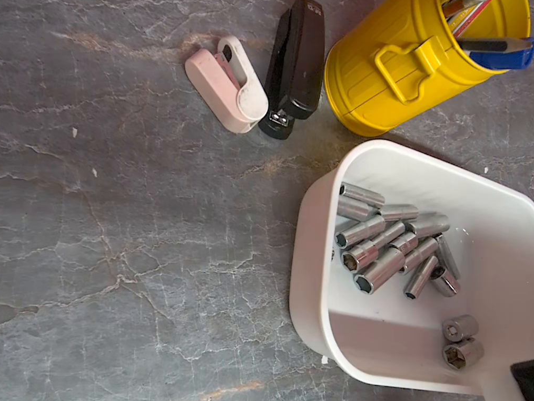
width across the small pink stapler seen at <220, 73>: 4.3 cm.
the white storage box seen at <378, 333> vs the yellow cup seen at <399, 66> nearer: The yellow cup.
